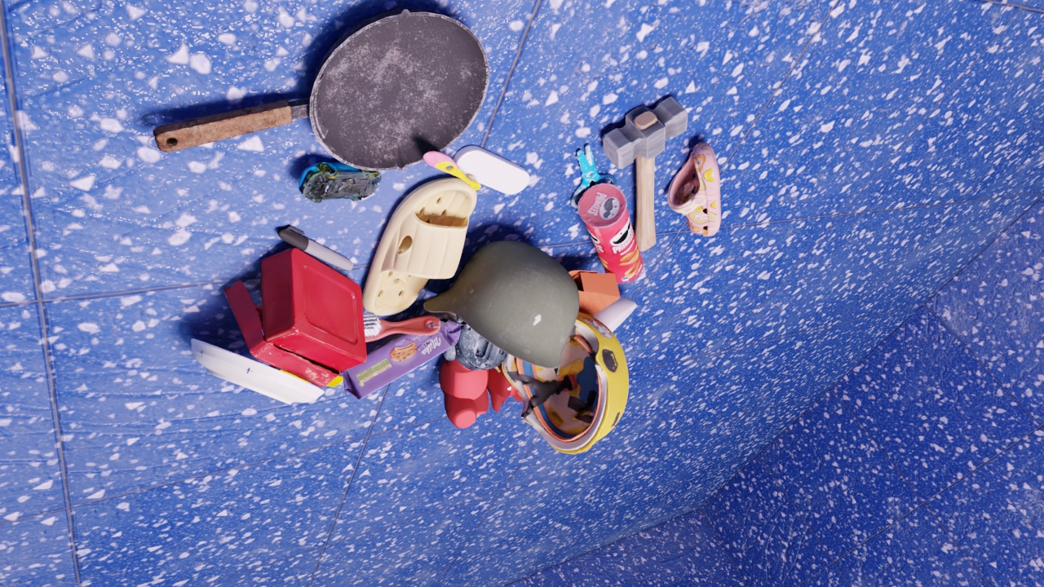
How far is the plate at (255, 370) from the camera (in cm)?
98.9
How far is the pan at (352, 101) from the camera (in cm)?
78.2
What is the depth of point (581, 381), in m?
1.176
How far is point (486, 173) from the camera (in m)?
0.994
